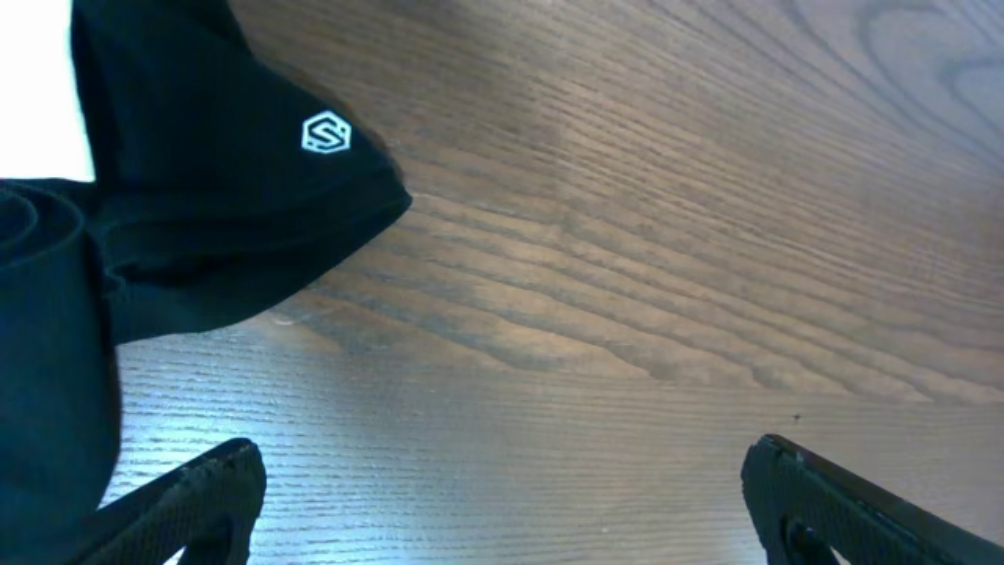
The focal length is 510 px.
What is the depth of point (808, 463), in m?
0.08
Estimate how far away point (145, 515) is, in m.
0.06
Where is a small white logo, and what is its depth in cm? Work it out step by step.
Position in the image: (325, 127)
Edge pixels: (303, 132), (350, 132)
Size in the image = 350 − 303 = 47 px
Actual size ≈ 1.7 cm
Distance from the camera = focal length × actual size ÷ size in the image = 510 × 1.7 ÷ 47 = 18.4 cm
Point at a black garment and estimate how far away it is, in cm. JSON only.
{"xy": [162, 250], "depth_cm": 16.3}
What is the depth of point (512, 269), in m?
0.24
